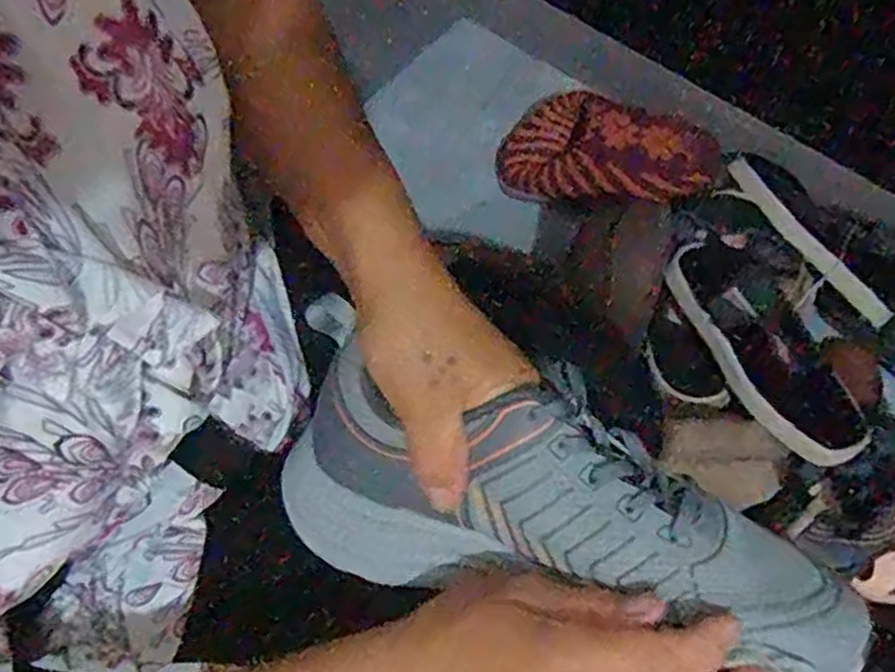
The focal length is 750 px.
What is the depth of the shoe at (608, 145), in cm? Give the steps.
Edges: (498, 149), (721, 152)
True size parallel to the image plane ≈ 23.0 cm
Apparent size = √((721 - 498)² + (152 - 149)²) = 223 px
Distance from the camera = focal length · true size / apparent size = 750 · 23.0 / 223 = 77.4 cm
